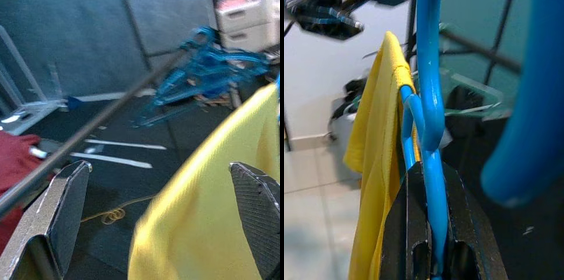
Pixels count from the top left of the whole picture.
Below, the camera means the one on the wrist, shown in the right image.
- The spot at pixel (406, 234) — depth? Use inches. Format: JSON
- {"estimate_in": 2.6}
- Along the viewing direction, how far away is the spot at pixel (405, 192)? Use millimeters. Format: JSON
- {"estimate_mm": 78}
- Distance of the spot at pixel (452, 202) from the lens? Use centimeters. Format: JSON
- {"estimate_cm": 7.6}
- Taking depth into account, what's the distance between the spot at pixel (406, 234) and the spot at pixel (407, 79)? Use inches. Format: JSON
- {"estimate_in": 3.6}
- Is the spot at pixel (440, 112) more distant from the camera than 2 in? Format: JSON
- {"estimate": true}
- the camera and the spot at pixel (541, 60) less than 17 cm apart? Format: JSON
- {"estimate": true}
